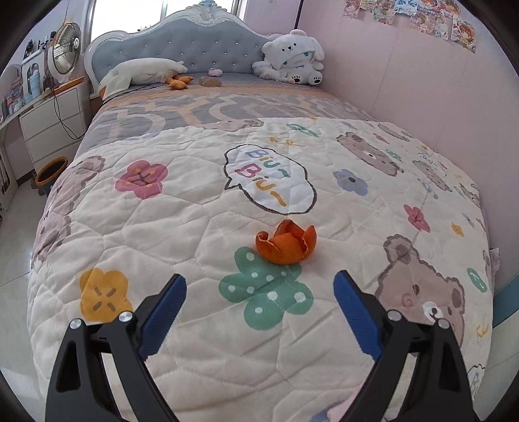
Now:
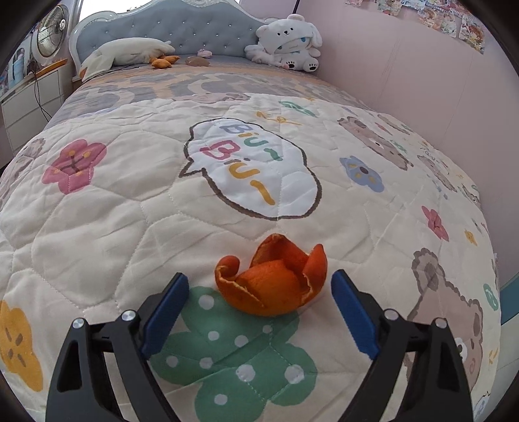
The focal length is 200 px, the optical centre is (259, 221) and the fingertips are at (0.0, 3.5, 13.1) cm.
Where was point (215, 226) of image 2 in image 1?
[251, 218]
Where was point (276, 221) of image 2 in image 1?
[287, 216]
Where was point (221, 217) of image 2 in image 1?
[254, 213]
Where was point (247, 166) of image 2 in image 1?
[267, 182]
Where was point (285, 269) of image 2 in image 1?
[292, 236]
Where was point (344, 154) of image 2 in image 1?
[337, 168]
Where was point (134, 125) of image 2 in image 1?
[182, 150]
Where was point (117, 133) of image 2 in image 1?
[171, 157]
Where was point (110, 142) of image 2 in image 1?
[168, 163]
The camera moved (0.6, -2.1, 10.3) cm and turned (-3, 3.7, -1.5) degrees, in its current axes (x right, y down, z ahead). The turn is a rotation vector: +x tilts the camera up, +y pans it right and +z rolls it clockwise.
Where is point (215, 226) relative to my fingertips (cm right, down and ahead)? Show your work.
Match in image 1: (251, 218)
Lens distortion: small
Corrected for the turn = (251, 218) rotated by (3, -3.7, 1.5) degrees = (238, 207)
Parallax in x = 238 - 215 = 23 px
Pixels from centre = 238 - 259 = -21 px
Depth = (focal length · move right - pixels from centre · move ahead) / parallax = (200 · 0.6 - (-21) · 10.3) / 23 = (120 - (-216.3)) / 23 = 336.3 / 23 = 14.6 cm
Right of the camera = (x - centre x) · depth / focal length = (215 - 259) · 14.6 / 200 = -3.2 cm
Down from the camera = (y - centre y) · depth / focal length = (226 - 221) · 14.6 / 200 = 0.4 cm
From the fingertips = (right, down, depth) - fingertips = (-3.2, 0.4, 14.6) - (0.0, 3.5, 13.1) = (-3.2, -3.1, 1.5) cm
Would closing now pinch that exact spot? no
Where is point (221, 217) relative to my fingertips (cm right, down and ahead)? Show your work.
Match in image 1: (254, 213)
Lens distortion: small
Corrected for the turn = (254, 213) rotated by (3, -3.7, 1.5) degrees = (241, 202)
Parallax in x = 241 - 221 = 20 px
Pixels from centre = 241 - 259 = -18 px
Depth = (focal length · move right - pixels from centre · move ahead) / parallax = (200 · 0.6 - (-18) · 10.3) / 20 = (120 - (-185.4)) / 20 = 305.4 / 20 = 15.3 cm
Right of the camera = (x - centre x) · depth / focal length = (221 - 259) · 15.3 / 200 = -2.9 cm
Down from the camera = (y - centre y) · depth / focal length = (217 - 221) · 15.3 / 200 = -0.3 cm
From the fingertips = (right, down, depth) - fingertips = (-2.9, -0.3, 15.3) - (0.0, 3.5, 13.1) = (-2.9, -3.8, 2.2) cm
Would closing now pinch that exact spot? no
